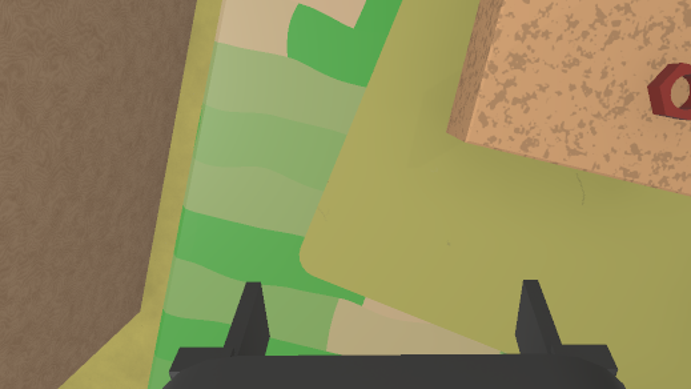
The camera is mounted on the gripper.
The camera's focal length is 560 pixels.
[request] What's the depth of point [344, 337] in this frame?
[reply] 25.6 cm
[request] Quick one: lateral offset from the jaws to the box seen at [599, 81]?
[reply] 6.7 cm to the right
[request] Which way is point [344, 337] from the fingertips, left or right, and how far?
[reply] 2.1 cm to the left
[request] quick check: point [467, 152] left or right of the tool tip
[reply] Right
